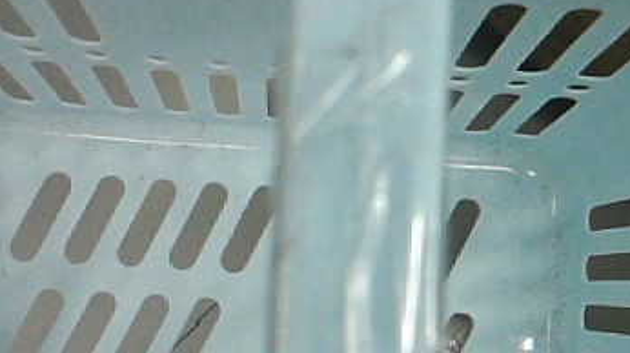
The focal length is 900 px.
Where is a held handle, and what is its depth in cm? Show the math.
Pixel: (359, 332)
Edges: (272, 308), (441, 313)
Size in pixels = √((441 − 272)² + (313 − 308)²) = 169 px
Actual size ≈ 1.5 cm
Depth = focal length × actual size ÷ size in pixels = 900 × 1.5 ÷ 169 = 8.0 cm
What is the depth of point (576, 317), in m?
0.294
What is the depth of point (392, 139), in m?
0.077
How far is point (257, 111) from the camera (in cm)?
28.5
